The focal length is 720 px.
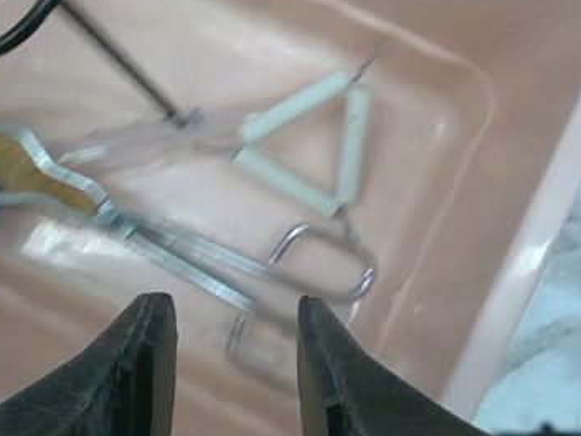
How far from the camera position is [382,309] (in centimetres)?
34.5

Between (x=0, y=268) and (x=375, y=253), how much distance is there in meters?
0.18

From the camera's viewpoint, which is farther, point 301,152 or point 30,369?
point 301,152

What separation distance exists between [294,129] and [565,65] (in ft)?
0.48

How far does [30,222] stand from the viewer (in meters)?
0.35

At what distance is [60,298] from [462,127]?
0.678ft

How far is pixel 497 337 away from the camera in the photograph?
202 mm

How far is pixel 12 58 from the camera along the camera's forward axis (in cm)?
36.0

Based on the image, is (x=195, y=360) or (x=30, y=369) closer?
(x=30, y=369)

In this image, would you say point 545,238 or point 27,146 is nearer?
point 545,238

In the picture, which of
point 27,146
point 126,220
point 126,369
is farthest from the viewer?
point 126,220

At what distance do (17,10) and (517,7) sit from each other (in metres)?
0.25

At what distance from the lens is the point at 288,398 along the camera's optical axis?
34.5 centimetres

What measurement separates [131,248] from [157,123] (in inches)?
2.49

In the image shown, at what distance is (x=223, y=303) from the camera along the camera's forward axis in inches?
13.62

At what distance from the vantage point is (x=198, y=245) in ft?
1.14

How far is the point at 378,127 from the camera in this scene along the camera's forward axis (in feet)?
1.15

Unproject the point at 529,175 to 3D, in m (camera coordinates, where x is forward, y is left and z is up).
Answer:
(0.221, -0.072, 0.013)

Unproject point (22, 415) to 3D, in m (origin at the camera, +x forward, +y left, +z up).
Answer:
(0.084, 0.032, -0.024)

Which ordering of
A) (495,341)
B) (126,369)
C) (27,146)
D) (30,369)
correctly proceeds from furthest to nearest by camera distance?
(27,146), (30,369), (495,341), (126,369)

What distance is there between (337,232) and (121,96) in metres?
0.13

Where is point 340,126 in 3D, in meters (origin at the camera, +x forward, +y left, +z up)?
(0.350, -0.024, 0.044)

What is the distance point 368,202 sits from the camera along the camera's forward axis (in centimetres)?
34.7
